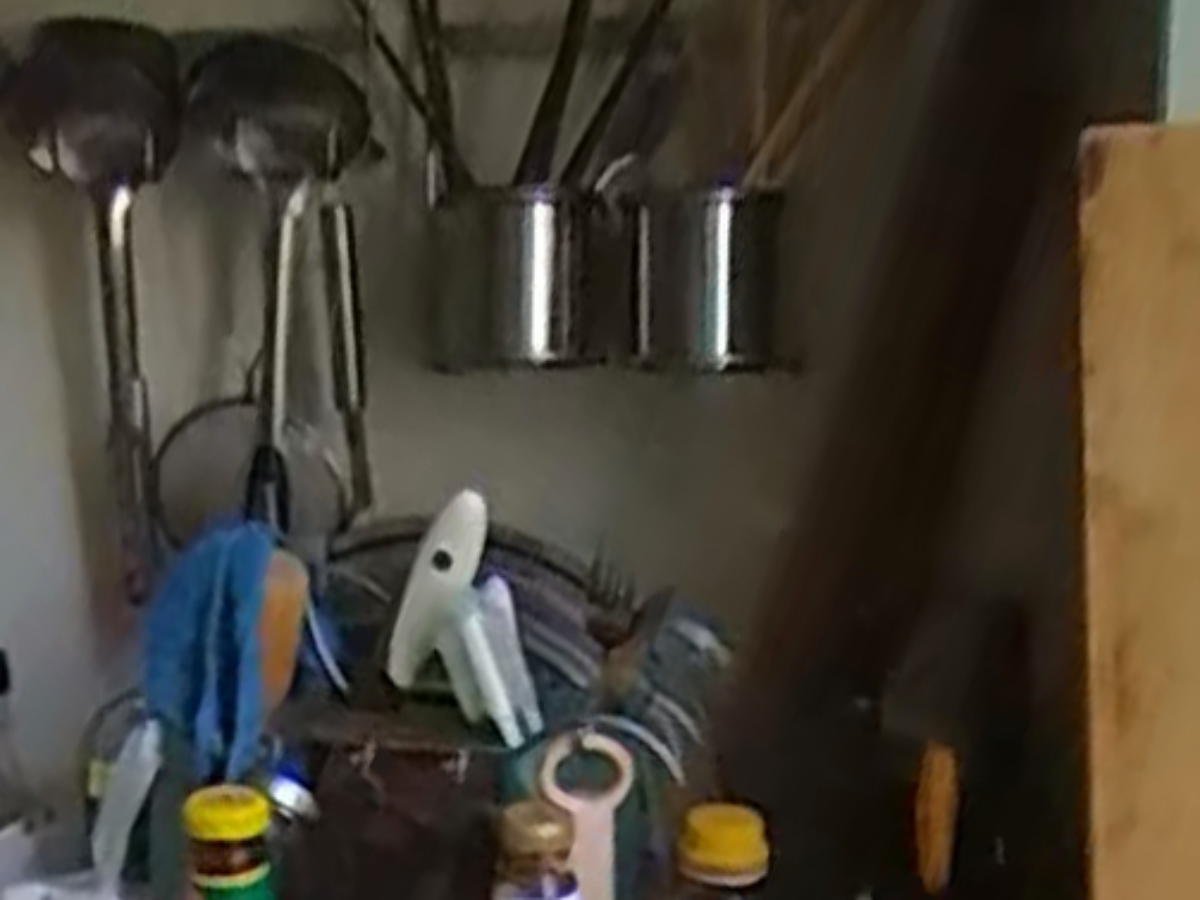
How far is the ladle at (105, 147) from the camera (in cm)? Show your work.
Edges: (159, 31), (126, 596)
Actual span ~ 30.9 cm
Span in pixels = sqrt((159 - 126)**2 + (596 - 31)**2) = 566 px
Focal length ~ 1780 px
Depth = focal length * actual span / span in pixels = 1780 * 30.9 / 566 = 97.2 cm
